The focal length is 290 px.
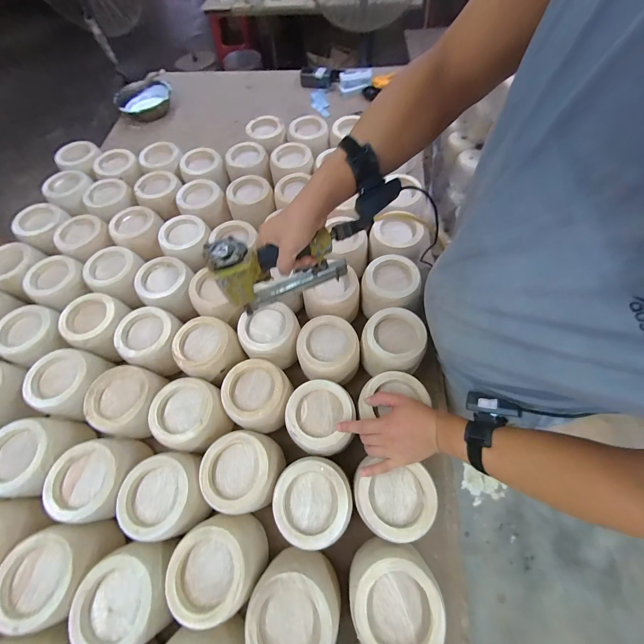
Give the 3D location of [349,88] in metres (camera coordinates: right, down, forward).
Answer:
(0.103, -0.865, 1.074)

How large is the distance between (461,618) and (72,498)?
676mm

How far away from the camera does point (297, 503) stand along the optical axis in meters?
0.486

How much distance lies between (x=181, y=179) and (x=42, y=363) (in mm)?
565

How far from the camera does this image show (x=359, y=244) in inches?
26.66

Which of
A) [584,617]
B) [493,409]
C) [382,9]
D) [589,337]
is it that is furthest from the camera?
[382,9]

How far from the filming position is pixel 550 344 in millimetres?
279

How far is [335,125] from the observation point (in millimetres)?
872

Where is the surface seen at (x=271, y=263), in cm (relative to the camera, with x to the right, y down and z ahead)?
(-7.8, -9.1, 45.1)

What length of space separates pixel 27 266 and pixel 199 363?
0.518 m

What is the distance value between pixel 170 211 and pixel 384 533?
901mm

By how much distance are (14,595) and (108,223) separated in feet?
2.463

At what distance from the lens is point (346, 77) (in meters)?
1.066

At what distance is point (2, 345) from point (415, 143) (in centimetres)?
85.7

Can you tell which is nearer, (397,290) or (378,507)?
(378,507)

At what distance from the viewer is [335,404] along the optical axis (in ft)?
1.831

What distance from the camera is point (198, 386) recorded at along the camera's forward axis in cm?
57.1

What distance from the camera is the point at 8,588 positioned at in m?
0.430

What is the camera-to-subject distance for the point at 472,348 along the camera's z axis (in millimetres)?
393

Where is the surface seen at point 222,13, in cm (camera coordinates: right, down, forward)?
(-47.5, -147.1, 138.2)

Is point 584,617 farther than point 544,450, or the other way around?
point 584,617

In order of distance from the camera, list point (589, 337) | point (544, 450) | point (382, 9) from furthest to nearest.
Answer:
point (382, 9) > point (544, 450) > point (589, 337)

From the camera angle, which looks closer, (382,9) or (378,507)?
(378,507)
